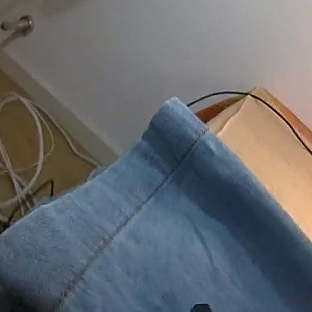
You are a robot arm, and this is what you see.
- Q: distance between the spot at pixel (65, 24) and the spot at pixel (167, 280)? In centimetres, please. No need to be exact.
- about 68 centimeters
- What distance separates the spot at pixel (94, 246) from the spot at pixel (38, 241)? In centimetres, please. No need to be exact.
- about 2 centimeters
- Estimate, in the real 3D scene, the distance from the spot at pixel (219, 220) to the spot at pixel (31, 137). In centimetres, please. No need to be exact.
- about 61 centimeters
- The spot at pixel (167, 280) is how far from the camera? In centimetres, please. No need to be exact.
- about 13 centimeters
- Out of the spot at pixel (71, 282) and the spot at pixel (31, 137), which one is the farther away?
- the spot at pixel (31, 137)
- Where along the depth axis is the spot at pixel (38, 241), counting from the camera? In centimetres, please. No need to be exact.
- about 11 centimeters
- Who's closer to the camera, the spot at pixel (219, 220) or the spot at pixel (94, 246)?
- the spot at pixel (94, 246)
